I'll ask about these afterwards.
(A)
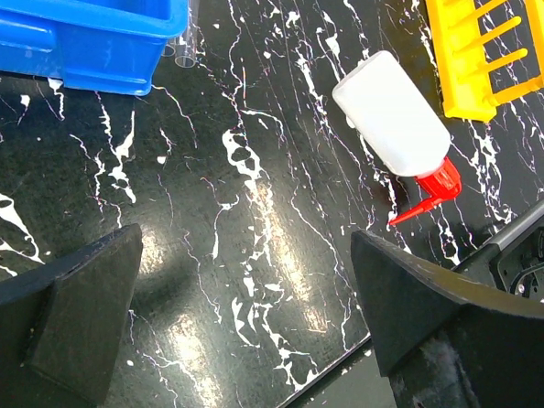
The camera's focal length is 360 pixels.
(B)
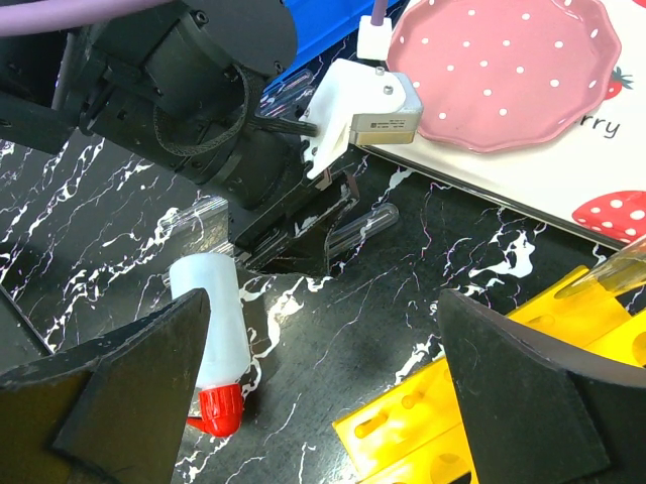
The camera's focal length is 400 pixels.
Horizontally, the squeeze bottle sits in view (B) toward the left.
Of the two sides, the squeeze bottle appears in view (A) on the right.
